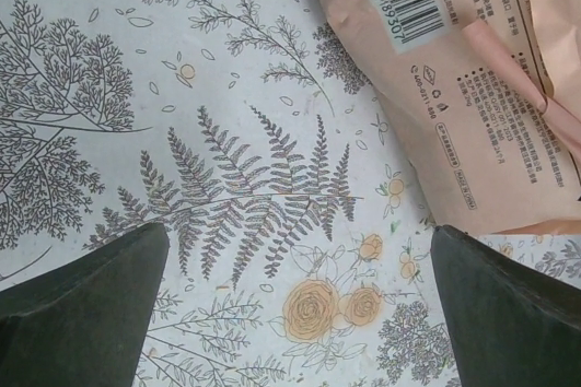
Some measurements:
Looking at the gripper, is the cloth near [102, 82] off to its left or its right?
left
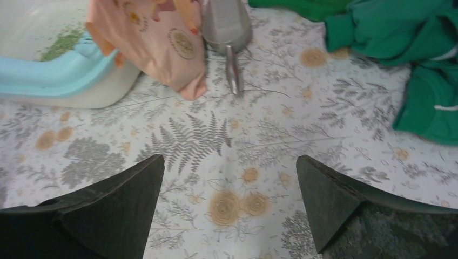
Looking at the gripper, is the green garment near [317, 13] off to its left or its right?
right
